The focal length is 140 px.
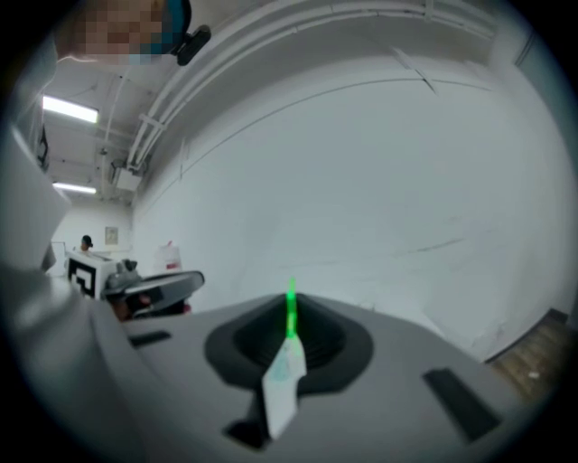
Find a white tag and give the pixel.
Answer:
(283, 381)

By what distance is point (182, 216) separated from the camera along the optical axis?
1.22 meters

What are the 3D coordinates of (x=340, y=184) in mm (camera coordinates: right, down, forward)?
(245, -223, 659)

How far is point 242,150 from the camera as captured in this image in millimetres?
922

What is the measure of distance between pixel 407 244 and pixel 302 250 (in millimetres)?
521

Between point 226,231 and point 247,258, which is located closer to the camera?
point 247,258

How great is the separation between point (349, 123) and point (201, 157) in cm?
135.5

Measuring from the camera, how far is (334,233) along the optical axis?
2.165 feet

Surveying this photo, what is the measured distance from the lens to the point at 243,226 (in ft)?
2.86

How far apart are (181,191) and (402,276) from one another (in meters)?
2.02

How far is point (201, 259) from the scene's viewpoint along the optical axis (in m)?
1.05

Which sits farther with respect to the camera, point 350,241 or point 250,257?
point 250,257

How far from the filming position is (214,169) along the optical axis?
40.83 inches

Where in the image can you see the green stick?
[291,313]

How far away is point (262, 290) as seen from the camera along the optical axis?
795 millimetres

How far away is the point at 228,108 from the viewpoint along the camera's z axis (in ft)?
3.60

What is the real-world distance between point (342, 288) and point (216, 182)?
118.1cm

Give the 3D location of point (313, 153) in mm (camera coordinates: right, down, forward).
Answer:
(123, -430, 716)
